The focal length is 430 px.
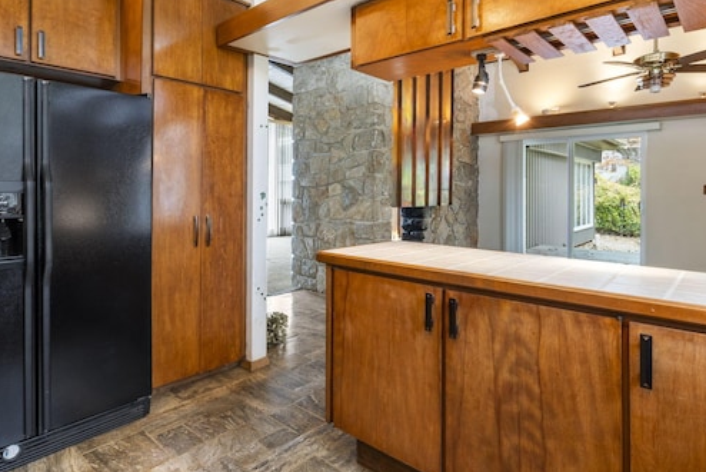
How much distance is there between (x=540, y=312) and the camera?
1459 millimetres

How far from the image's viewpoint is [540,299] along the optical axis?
1.45m

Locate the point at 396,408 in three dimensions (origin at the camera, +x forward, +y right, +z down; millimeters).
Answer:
(1879, 180, 724)

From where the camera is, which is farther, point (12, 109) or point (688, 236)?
point (688, 236)

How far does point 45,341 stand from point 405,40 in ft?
7.32

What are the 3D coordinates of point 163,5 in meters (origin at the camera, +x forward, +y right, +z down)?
(2.45, -1.13, -1.38)

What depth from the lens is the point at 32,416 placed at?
6.58 ft

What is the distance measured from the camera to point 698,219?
515 centimetres

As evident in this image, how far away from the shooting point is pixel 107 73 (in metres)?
2.51

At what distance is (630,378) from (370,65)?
174cm

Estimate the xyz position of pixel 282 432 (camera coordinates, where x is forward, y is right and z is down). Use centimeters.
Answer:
(237, -39, 105)

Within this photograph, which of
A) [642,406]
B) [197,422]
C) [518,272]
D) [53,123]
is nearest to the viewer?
[642,406]

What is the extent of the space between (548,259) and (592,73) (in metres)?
4.84

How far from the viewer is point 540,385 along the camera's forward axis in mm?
1477

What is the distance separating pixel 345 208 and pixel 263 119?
2.41m

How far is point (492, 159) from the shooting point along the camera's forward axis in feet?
21.6

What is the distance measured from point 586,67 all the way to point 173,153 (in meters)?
5.44

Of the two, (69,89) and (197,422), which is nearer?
(69,89)

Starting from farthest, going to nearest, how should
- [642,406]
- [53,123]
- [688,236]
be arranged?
[688,236] → [53,123] → [642,406]

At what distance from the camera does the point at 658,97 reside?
5.21m

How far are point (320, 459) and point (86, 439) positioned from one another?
1.22 metres

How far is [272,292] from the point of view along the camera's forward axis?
229 inches

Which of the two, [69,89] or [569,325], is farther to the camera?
[69,89]
